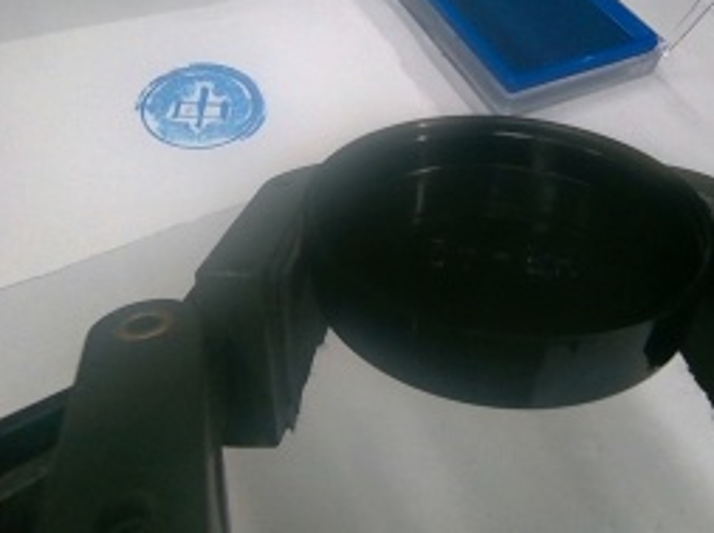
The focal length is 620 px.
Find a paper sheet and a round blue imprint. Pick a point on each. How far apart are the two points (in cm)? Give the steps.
Paper sheet: at (128, 122), depth: about 20.7 cm
Round blue imprint: at (198, 105), depth: about 21.7 cm
Offset in the image plane: about 2.1 cm
Depth offset = 21.7 - 20.7 = 1.0 cm
Distance = sqrt(offset in the image plane^2 + depth offset^2) = sqrt(2.1^2 + 1.0^2) = 2.3 cm
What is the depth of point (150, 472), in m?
0.050
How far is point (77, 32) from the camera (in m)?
0.229
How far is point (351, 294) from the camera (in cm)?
7.8
